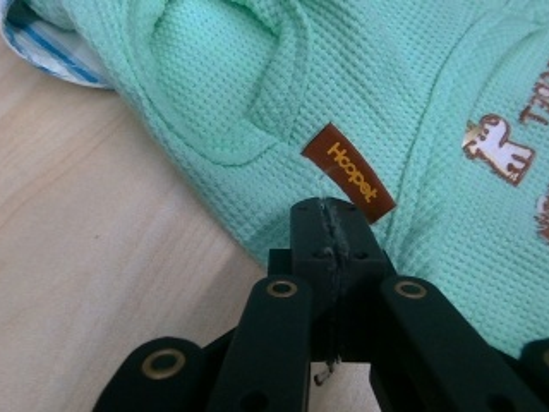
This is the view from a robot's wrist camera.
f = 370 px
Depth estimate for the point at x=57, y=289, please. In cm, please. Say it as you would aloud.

Eleven centimetres

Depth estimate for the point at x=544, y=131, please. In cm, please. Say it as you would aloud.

Thirteen centimetres

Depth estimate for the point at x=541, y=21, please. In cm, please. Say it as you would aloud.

Fourteen centimetres

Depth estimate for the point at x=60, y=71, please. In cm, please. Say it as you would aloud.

Twelve centimetres

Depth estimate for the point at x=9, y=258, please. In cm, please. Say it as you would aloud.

Eleven centimetres

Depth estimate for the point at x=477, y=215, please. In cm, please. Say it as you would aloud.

Eleven centimetres

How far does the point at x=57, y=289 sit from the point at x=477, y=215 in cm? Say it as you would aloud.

Thirteen centimetres

